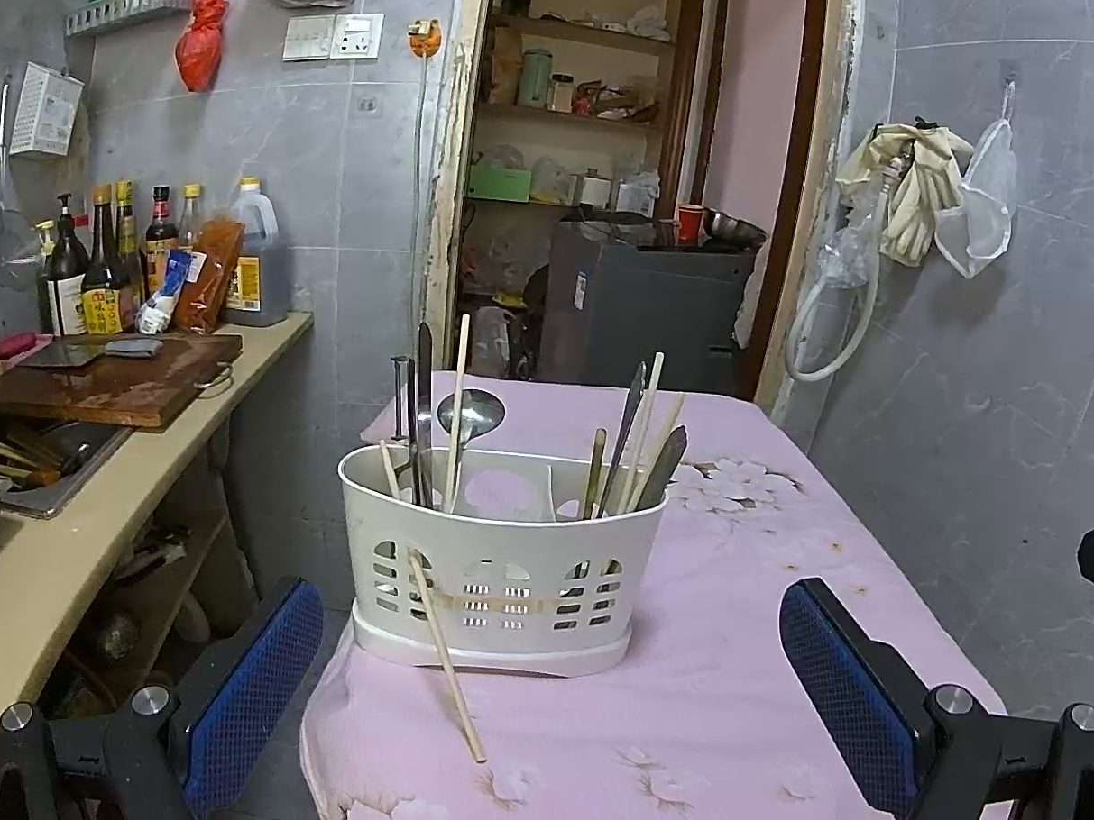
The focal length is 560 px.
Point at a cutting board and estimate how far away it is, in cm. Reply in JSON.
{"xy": [127, 392], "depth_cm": 51.9}
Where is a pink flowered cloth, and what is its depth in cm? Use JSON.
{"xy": [668, 806], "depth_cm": 22.8}
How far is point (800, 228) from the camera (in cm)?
101.0
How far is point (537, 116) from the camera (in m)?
2.007
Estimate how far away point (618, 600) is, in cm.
32.7
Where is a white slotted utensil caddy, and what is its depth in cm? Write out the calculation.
Position in the image: (533, 591)
Edge pixels: (350, 550), (643, 571)
Apparent size = sqrt((643 - 350)^2 + (571 - 550)^2) = 294 px
Actual size: about 17.3 cm
Depth = focal length * actual size / apparent size = 560 * 17.3 / 294 = 33.0 cm
